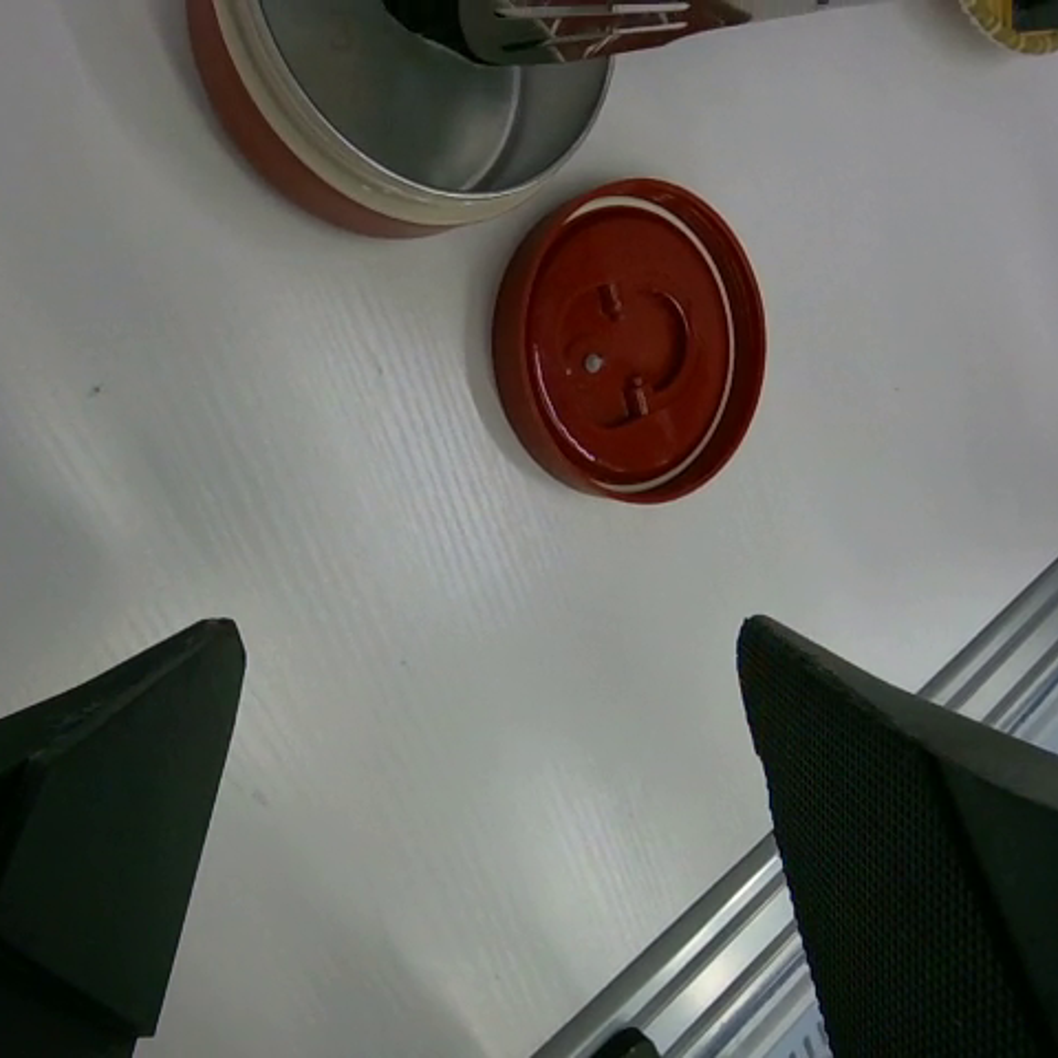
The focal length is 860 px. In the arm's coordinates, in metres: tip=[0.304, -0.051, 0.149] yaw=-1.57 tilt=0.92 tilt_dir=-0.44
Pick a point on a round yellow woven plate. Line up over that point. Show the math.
Round yellow woven plate: at (997, 31)
Going straight down, the gripper lands at: (273, 566)
Offset right in the picture ~ 0.331 m
Offset up in the picture ~ 0.229 m
Picture right, in the arm's axes = (cos(yaw), sin(yaw)) = (cos(-1.57), sin(-1.57)) = (0.001, -1.000)
Picture up, in the arm's axes = (-sin(yaw), cos(yaw)) = (1.000, 0.001)
Move = offset right * picture right + offset up * picture up = 0.331 * (0.001, -1.000) + 0.229 * (1.000, 0.001) = (0.229, -0.331) m
Goal = tip + move = (0.304, -0.051) + (0.229, -0.331) = (0.533, -0.382) m
Length of the move = sqrt(0.229**2 + (-0.331)**2) = 0.402 m
Already lined up (within 0.02 m)? 0.402 >= 0.02, so no
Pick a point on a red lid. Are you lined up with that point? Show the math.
Red lid: at (629, 309)
Going straight down, the gripper lands at: (273, 566)
Offset right in the picture ~ 0.134 m
Offset up in the picture ~ 0.089 m
Picture right, in the arm's axes = (cos(yaw), sin(yaw)) = (cos(-1.57), sin(-1.57)) = (0.001, -1.000)
Picture up, in the arm's axes = (-sin(yaw), cos(yaw)) = (1.000, 0.001)
Move = offset right * picture right + offset up * picture up = 0.134 * (0.001, -1.000) + 0.089 * (1.000, 0.001) = (0.089, -0.134) m
Goal = tip + move = (0.304, -0.051) + (0.089, -0.134) = (0.393, -0.185) m
Length of the move = sqrt(0.089**2 + (-0.134)**2) = 0.161 m
Lined up (within 0.02 m)? 0.161 >= 0.02, so no
